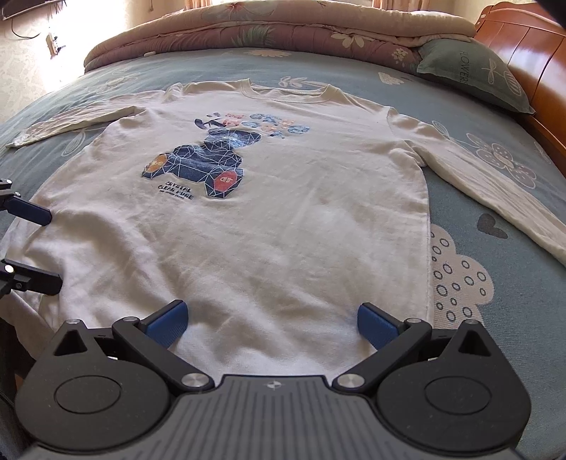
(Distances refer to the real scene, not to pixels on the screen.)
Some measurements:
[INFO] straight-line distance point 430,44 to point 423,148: 757 mm
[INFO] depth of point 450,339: 73 mm
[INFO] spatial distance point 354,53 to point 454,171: 734 mm
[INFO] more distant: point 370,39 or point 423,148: point 370,39
